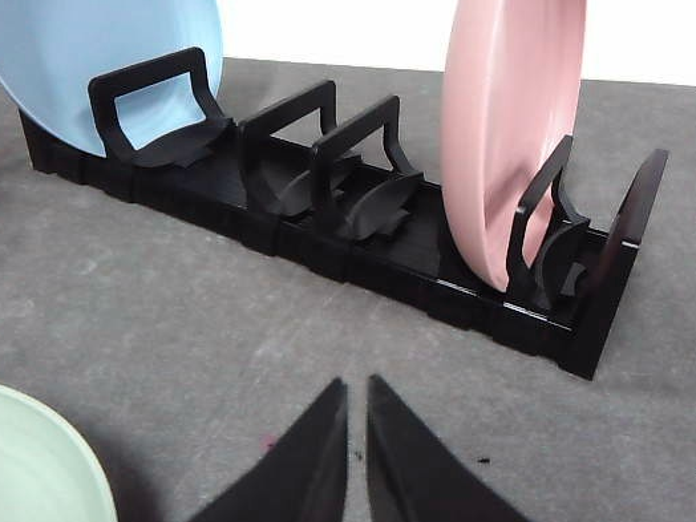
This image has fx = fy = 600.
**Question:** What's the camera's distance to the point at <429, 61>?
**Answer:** ~693 mm.

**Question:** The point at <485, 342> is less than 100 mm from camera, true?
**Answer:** No.

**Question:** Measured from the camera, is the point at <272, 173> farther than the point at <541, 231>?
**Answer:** Yes.

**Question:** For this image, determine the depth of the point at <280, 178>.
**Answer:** ~435 mm.

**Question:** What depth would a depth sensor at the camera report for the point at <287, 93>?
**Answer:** ~605 mm.

